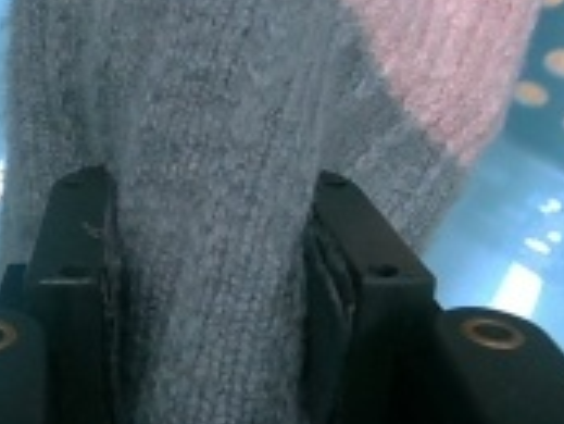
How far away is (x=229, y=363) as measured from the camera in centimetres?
8.2

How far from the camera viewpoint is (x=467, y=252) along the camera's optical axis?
0.203 meters

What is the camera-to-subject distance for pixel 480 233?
0.672ft

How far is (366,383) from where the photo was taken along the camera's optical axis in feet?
0.268

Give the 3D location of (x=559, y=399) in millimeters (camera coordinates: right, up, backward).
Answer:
(24, -17, -68)

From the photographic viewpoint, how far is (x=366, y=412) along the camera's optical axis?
8.3 cm

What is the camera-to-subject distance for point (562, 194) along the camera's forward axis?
20.9 centimetres

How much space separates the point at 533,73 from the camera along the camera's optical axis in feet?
0.601

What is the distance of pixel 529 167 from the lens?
209 mm

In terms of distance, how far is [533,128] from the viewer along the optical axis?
20.1cm
